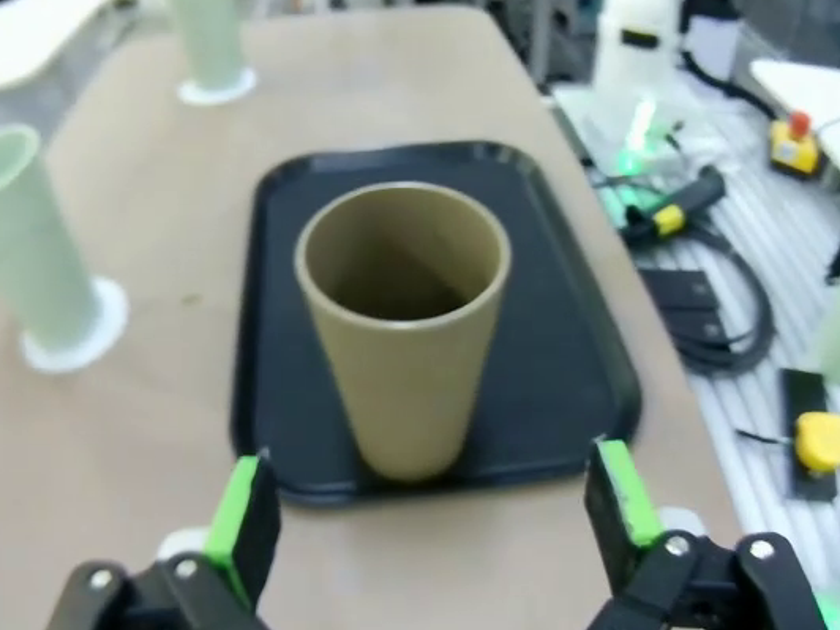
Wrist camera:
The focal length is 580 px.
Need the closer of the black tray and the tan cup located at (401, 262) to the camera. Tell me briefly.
The tan cup is closest.

